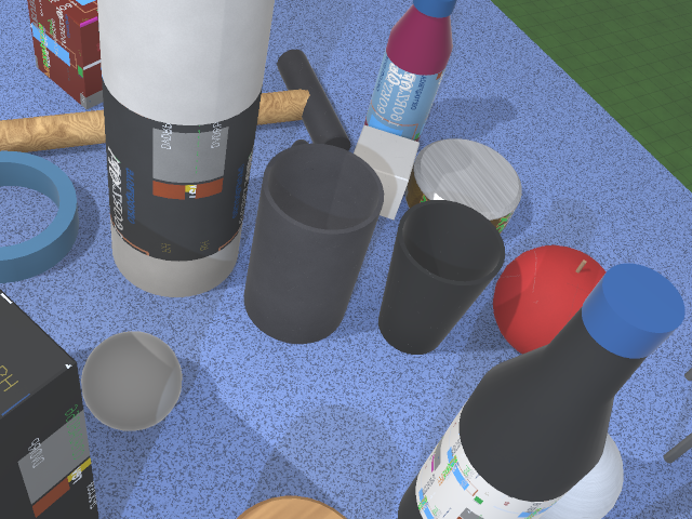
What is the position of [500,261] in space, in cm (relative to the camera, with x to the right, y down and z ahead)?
(9.1, 0.1, 46.5)

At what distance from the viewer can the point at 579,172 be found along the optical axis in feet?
2.22

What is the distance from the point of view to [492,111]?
704 mm

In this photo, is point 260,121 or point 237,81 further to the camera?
point 260,121

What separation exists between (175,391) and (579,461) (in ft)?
0.72

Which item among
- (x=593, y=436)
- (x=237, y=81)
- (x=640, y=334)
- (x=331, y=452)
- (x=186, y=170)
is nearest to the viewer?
(x=640, y=334)

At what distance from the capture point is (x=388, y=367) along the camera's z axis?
51.5cm

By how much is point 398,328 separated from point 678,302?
9.49 inches

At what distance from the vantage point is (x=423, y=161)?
593 millimetres

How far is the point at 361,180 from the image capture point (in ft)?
1.54

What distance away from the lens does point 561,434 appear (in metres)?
0.32

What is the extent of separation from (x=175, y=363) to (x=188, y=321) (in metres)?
0.07

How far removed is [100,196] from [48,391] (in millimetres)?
329

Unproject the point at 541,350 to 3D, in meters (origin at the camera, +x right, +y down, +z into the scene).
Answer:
(0.081, 0.038, 0.326)

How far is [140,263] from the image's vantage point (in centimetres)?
49.2

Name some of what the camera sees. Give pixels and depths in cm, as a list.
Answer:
- mug (305, 258): 44.1 cm
- bottle (412, 69): 57.6 cm
- can (466, 178): 59.1 cm

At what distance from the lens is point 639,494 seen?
49.4 cm

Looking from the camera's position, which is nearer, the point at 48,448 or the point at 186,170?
the point at 48,448
